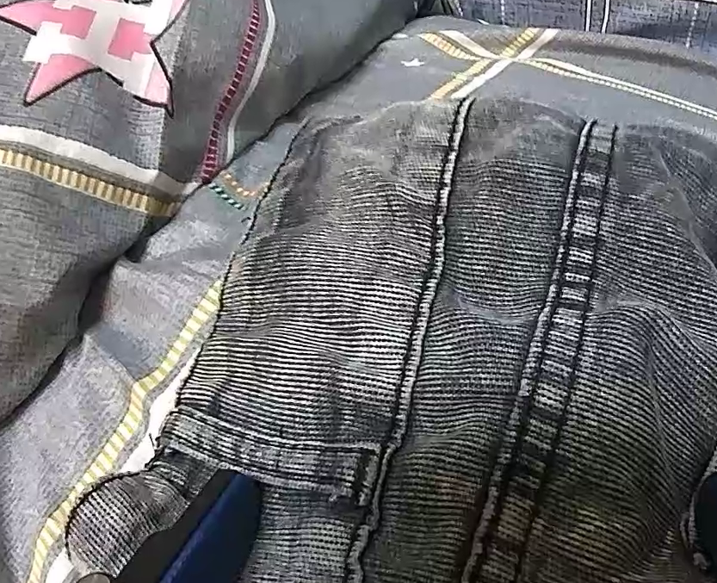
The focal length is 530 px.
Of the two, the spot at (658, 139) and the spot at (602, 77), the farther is the spot at (602, 77).
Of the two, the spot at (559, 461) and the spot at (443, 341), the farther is the spot at (443, 341).
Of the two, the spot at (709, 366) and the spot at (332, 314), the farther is the spot at (332, 314).
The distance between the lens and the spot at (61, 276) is 16 centimeters.
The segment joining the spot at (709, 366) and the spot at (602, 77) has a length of 26 centimeters.
